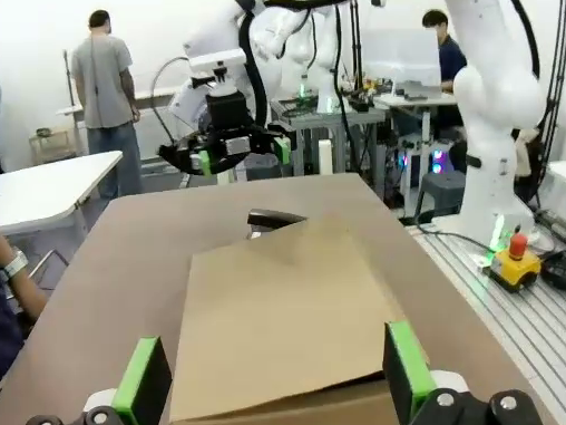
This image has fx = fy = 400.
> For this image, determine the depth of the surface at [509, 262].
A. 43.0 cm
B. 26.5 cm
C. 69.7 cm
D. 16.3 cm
C. 69.7 cm
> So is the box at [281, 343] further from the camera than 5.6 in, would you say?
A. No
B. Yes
B. Yes
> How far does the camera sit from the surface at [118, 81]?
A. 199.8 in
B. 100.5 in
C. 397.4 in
B. 100.5 in
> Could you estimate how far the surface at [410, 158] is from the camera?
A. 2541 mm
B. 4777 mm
A. 2541 mm
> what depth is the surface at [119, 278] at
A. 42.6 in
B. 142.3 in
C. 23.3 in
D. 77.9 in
C. 23.3 in
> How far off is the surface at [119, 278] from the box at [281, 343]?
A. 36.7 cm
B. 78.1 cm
A. 36.7 cm
